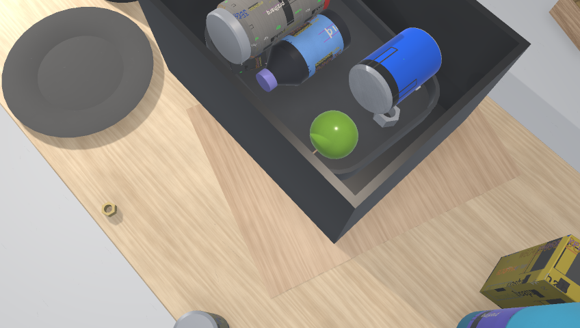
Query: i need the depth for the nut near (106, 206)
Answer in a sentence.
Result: The camera is 70.9 centimetres from the nut near (106, 206).
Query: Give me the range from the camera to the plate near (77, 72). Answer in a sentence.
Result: The depth is 78.7 centimetres.
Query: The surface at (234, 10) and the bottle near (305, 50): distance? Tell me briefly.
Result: About 12.5 centimetres.
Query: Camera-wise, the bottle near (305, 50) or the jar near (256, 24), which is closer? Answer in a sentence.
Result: The closer one is the jar.
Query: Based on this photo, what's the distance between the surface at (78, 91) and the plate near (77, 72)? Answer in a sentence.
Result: The distance is about 3.7 centimetres.
